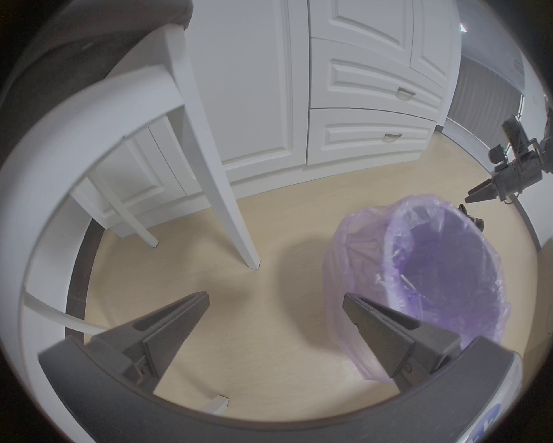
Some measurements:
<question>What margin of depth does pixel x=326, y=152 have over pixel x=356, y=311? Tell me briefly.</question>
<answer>Looks like 38.5cm.</answer>
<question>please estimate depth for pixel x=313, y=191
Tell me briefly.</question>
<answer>52.0cm.</answer>
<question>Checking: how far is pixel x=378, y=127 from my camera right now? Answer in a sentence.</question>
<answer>Pixel x=378, y=127 sits about 42.4cm away.</answer>
